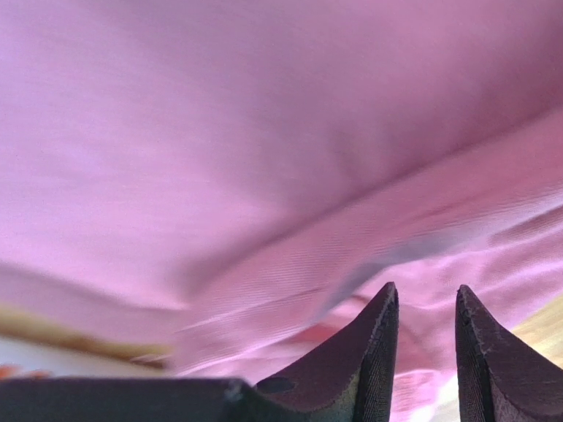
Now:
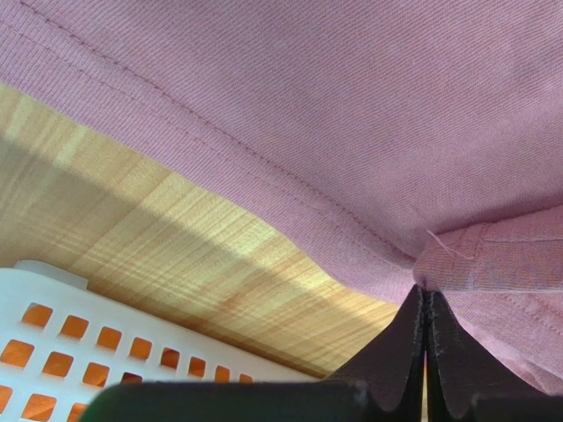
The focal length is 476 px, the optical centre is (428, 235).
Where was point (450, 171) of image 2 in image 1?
[221, 163]
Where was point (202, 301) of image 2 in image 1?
[78, 320]
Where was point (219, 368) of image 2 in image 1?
hidden
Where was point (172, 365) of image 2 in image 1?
hidden
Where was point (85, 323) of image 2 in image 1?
out of view
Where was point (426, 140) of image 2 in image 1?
[178, 136]
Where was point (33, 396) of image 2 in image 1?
out of view
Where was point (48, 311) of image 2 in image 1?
out of view
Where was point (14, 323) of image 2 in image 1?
out of view
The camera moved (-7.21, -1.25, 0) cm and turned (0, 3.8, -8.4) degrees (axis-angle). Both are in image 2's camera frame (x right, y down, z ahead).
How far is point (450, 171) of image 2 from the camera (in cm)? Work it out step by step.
Match in image 1: (221, 163)
Lens distortion: small
Without the rotation = (221, 163) rotated by (0, -3.8, 8.4) degrees = (196, 128)
Disparity in x = 196 - 450 = -254 px
Pixels from centre = 196 - 428 = -232 px
Depth = (focal length × move right - pixels from centre × move ahead) / disparity = (476 × (-7.21) - (-232) × 0) / (-254) = (-3431.96 - 0) / (-254) = -3431.96 / (-254) = 13.5 cm
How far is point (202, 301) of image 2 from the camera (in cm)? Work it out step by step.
Match in image 1: (78, 320)
Lens distortion: small
Without the rotation = (78, 320) rotated by (0, -3.8, 8.4) degrees = (17, 267)
Disparity in x = 17 - 202 = -185 px
Pixels from centre = 17 - 428 = -411 px
Depth = (focal length × move right - pixels from centre × move ahead) / disparity = (476 × (-7.21) - (-411) × 0) / (-185) = (-3431.96 - 0) / (-185) = -3431.96 / (-185) = 18.6 cm
